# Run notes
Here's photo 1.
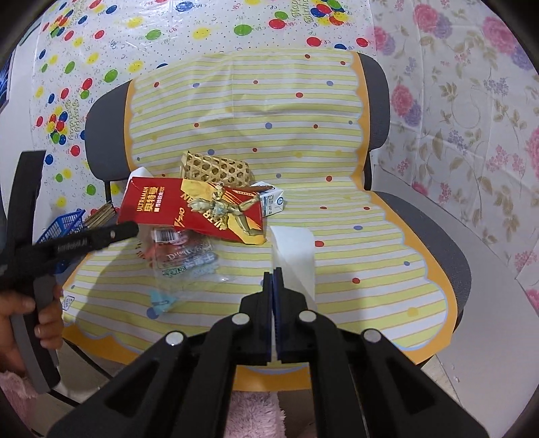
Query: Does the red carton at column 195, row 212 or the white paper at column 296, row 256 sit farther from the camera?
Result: the red carton
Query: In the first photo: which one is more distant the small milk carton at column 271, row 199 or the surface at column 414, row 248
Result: the small milk carton at column 271, row 199
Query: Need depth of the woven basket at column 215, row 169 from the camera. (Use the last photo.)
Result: 36.9 cm
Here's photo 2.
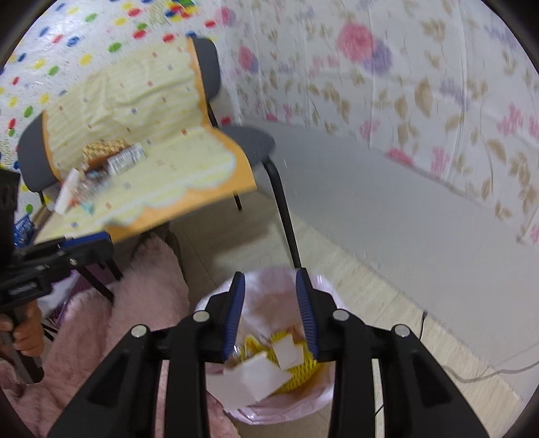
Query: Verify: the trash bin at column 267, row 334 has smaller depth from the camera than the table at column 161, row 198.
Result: no
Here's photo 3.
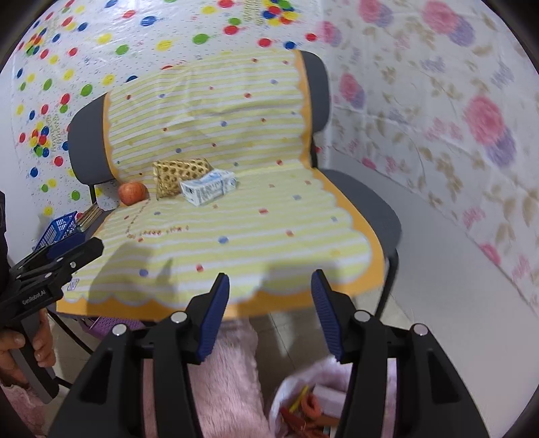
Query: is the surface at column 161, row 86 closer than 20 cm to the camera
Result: no
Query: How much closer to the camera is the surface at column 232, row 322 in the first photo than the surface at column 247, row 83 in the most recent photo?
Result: 35.2 cm
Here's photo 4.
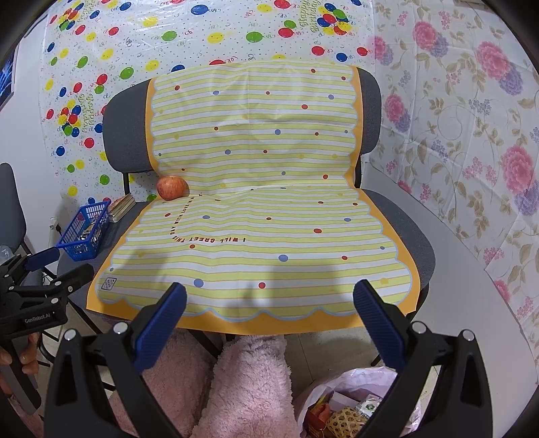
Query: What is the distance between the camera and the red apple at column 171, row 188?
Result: 49.4 cm
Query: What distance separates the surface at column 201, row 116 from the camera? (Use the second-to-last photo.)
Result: 44.0 cm
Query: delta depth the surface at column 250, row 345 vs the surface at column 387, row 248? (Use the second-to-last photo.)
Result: 7.3 cm
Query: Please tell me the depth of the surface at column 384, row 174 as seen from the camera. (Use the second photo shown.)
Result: 44.8 cm
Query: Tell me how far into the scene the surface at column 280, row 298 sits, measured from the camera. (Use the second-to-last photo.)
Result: 24.6 cm
